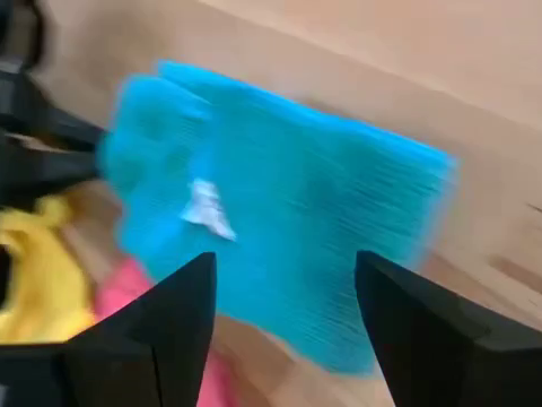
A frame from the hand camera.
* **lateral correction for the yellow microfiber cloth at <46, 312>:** Left
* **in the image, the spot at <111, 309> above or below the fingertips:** Below
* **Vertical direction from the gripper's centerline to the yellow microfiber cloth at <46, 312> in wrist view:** Down
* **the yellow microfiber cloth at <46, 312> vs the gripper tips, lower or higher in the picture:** Lower
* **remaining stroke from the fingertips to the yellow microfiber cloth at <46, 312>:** 13.7 centimetres
